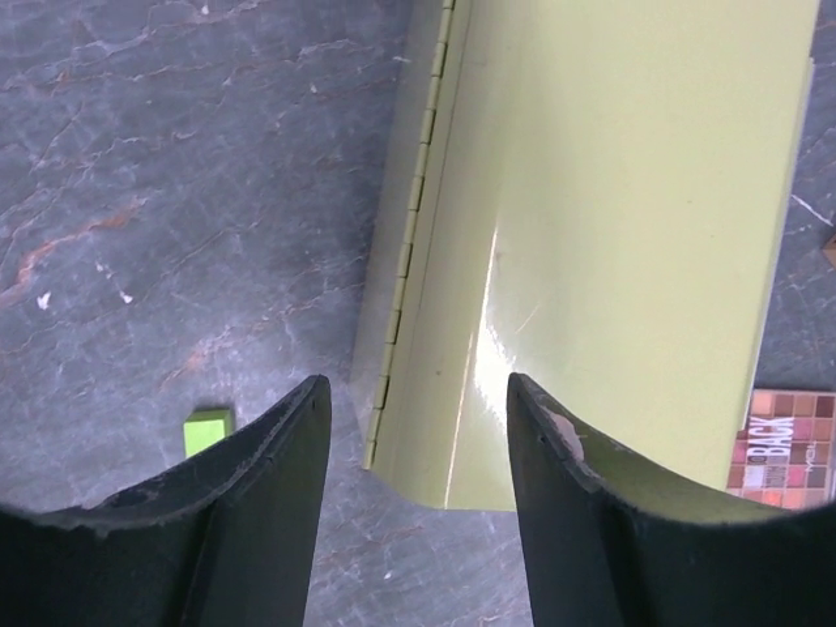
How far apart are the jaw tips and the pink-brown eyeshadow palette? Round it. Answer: 0.43 m
